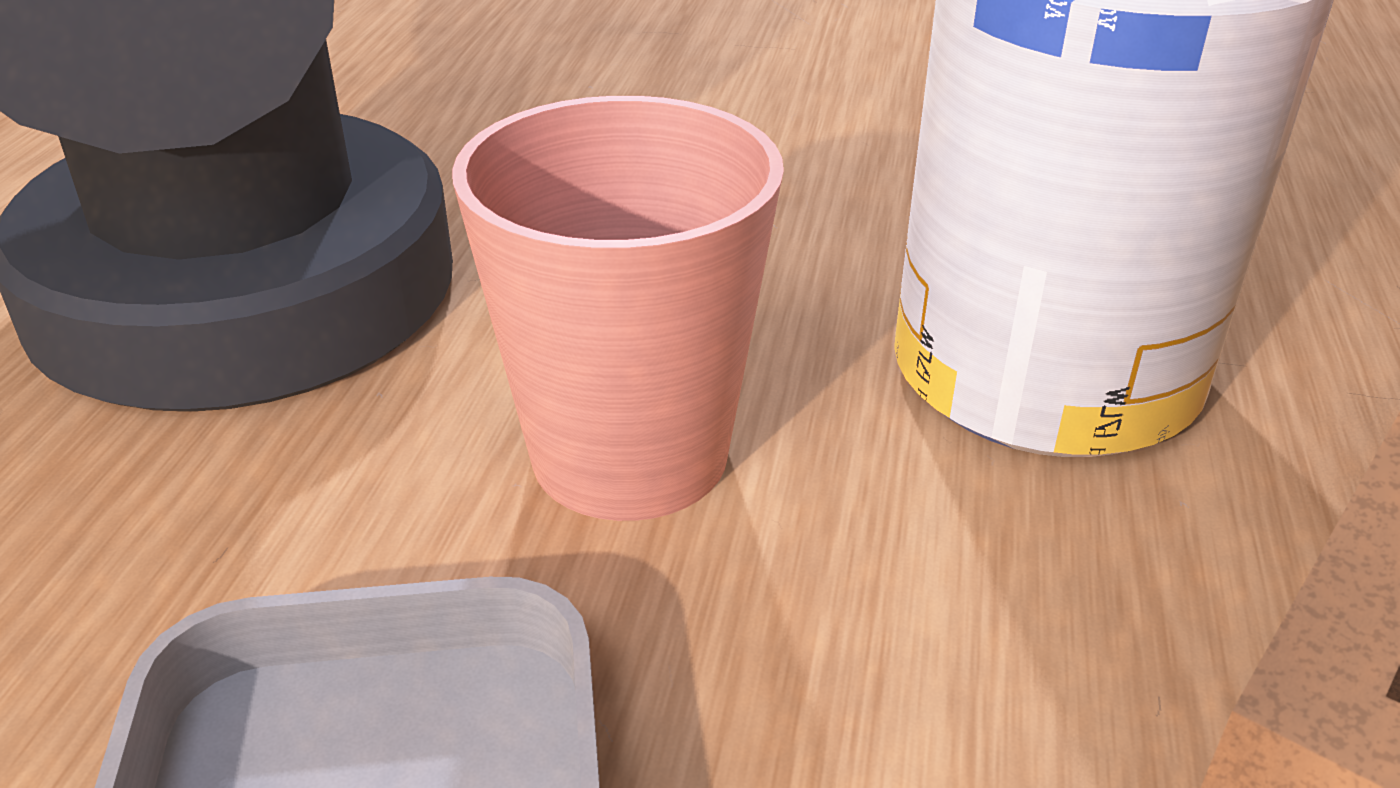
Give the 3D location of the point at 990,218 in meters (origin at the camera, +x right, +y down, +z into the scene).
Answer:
(0.068, -0.041, 0.292)

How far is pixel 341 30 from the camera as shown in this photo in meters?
0.565

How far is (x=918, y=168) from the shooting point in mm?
318

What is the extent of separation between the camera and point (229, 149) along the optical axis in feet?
1.064

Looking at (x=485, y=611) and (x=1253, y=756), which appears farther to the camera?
(x=485, y=611)

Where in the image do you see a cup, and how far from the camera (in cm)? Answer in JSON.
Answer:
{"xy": [622, 313], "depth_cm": 26.0}

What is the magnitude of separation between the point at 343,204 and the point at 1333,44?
0.446 meters

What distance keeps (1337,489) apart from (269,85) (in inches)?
11.23

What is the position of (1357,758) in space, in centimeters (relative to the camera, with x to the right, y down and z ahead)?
(5.8, 3.2, 10.9)

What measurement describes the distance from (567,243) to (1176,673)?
6.30 inches

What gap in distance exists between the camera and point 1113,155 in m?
0.269

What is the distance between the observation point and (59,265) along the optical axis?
1.099 feet

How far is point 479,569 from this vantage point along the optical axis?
29.4cm

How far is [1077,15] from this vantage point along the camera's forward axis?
0.838ft

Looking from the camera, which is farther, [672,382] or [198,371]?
[198,371]

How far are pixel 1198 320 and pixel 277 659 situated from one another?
0.227 meters

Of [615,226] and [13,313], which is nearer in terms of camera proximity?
[615,226]

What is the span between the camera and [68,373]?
0.337m
